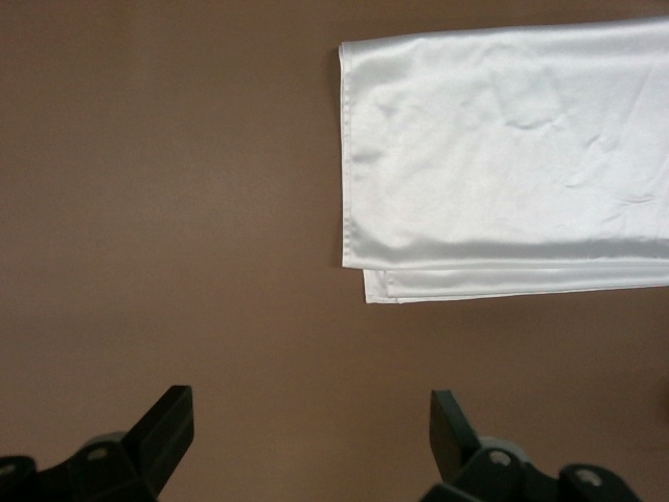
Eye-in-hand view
- Give me the range from the camera to the surface at x=595, y=77. Use centimeters. Tell me briefly.
- The distance between the lens and the surface at x=595, y=77 is 54.2 cm.
- Give me the range from the camera to the shiny white folded cloth near x=502, y=146. Use centimeters. Tell me briefly.
- The distance between the lens and the shiny white folded cloth near x=502, y=146 is 55.5 cm.
- Give me the range from the camera to the surface at x=428, y=20. Use centimeters. Tell me briefly.
- The distance between the lens and the surface at x=428, y=20 is 54.7 cm.
- Give me the range from the camera to the surface at x=391, y=47. Use centimeters. Tell me briefly.
- The distance between the lens and the surface at x=391, y=47 is 53.4 cm.
